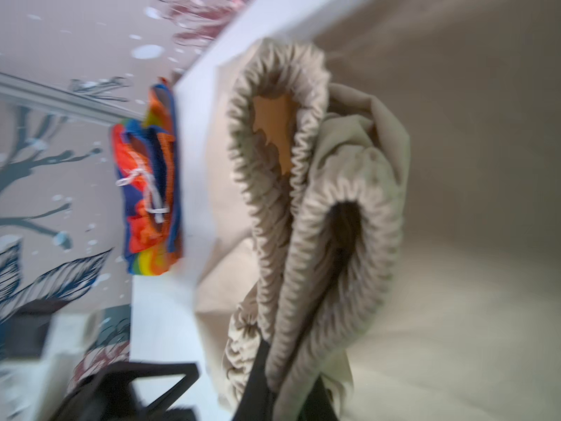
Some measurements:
depth of the rainbow shorts at pixel <147, 182>
[1] 15.6 inches [2] 3.6 inches [3] 1.7 inches [4] 7.5 inches
Answer: 1
Next, the distance between the spot at <99, 112> and the spot at <132, 193>.
[1] 10.7 inches [2] 16.9 inches [3] 26.8 inches
Answer: 1
From this vantage point, how far off is the spot at <144, 267>?
[1] 16.4 inches [2] 76.9 inches [3] 35.5 inches
Answer: 1
I need the actual distance from the rainbow shorts at pixel <147, 182> to the spot at <85, 72>, not the on-screen one.
[1] 11.4 inches [2] 5.4 inches
Answer: 1
What is the depth value of the spot at <70, 94>?
[1] 41.9 inches [2] 21.6 inches
Answer: 2
Farther one, the spot at <208, 233> or the spot at <99, 112>?
[1] the spot at <99, 112> [2] the spot at <208, 233>
Answer: 1
From this vantage point, how far off is the spot at <132, 193>?
[1] 18.9 inches [2] 4.2 inches [3] 8.9 inches [4] 2.0 inches
Answer: 1
